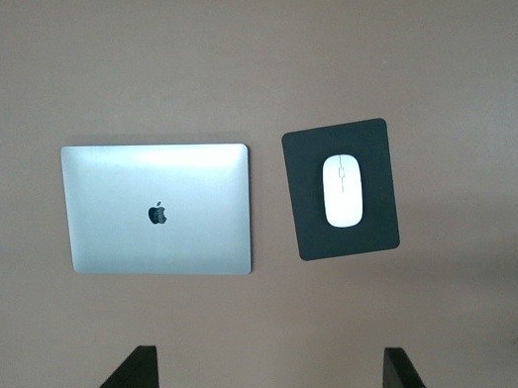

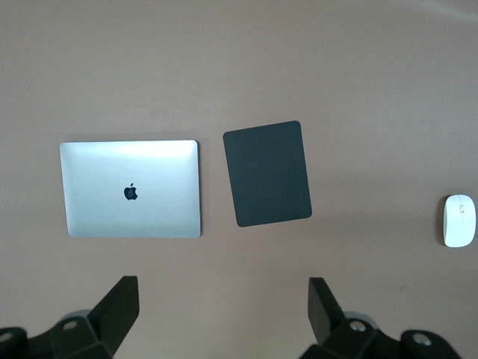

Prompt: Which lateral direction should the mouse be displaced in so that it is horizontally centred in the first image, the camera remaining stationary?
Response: left

